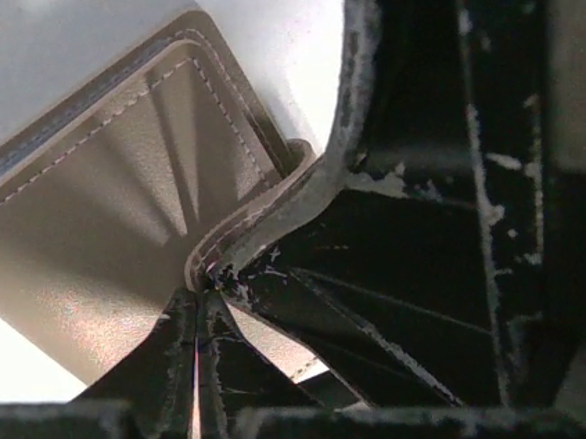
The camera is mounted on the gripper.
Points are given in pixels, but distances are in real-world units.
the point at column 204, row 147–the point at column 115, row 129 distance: 2.1 centimeters
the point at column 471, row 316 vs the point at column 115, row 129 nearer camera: the point at column 471, row 316
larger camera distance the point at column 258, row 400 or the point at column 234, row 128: the point at column 234, row 128
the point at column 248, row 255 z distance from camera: 12.7 centimeters
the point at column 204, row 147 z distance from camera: 13.2 centimeters
